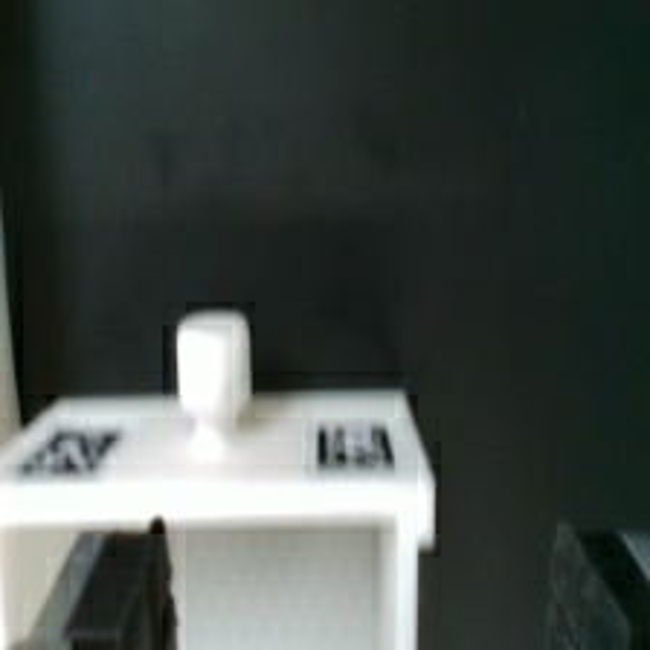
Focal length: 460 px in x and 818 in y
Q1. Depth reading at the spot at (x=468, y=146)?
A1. 14.0 centimetres.

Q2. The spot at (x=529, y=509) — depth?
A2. 15.6 centimetres.

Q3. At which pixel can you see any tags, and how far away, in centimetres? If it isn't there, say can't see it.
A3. (x=355, y=445), 12.6 centimetres

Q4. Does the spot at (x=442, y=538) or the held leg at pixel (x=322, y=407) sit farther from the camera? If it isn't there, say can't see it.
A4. can't see it

